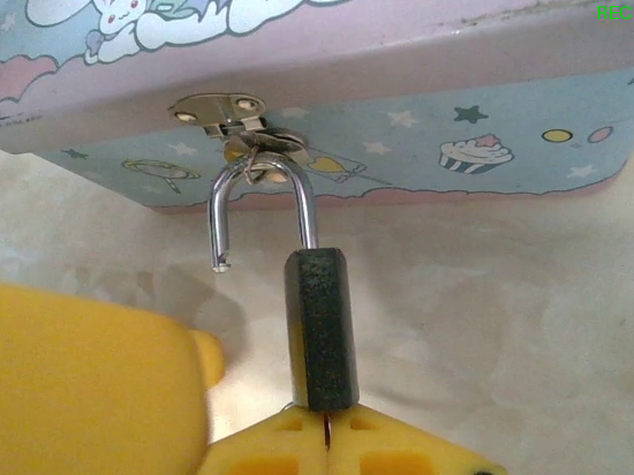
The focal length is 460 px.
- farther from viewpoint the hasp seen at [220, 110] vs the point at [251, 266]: the point at [251, 266]
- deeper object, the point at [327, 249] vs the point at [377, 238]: the point at [377, 238]
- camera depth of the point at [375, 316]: 136 mm
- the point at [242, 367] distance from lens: 150 mm
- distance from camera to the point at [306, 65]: 78 mm
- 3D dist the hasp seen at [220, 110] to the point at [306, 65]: 27 mm
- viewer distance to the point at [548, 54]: 68 mm
